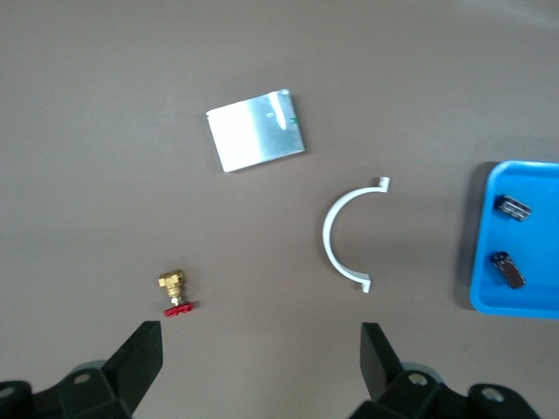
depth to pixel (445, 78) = 55 centimeters
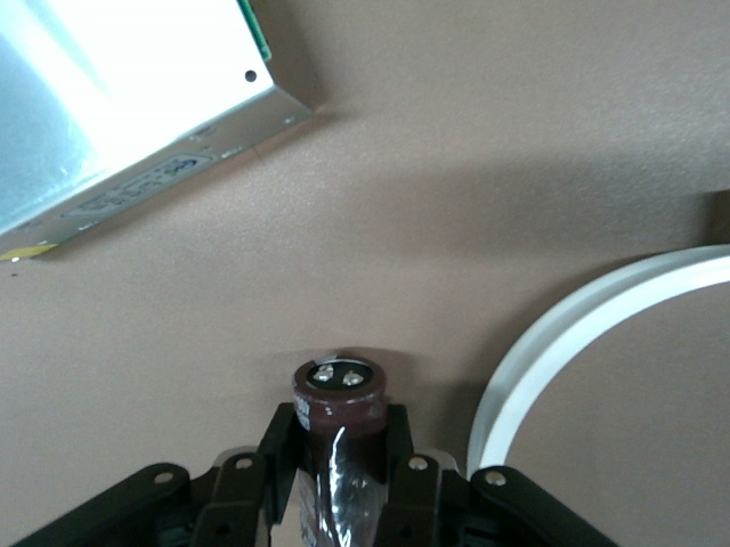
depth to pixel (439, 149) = 15 centimeters
